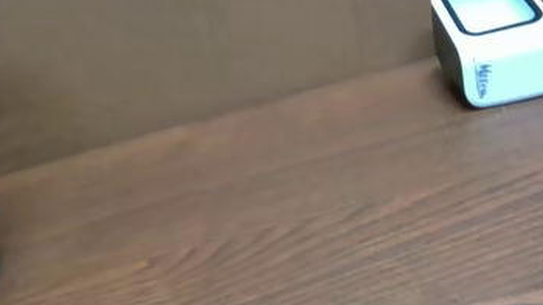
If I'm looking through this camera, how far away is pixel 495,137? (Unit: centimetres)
44.3

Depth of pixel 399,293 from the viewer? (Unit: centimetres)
31.3

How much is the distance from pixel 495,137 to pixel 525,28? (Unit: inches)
4.2

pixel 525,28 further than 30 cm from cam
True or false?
True.

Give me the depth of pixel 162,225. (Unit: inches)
17.3

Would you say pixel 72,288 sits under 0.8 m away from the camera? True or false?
True.

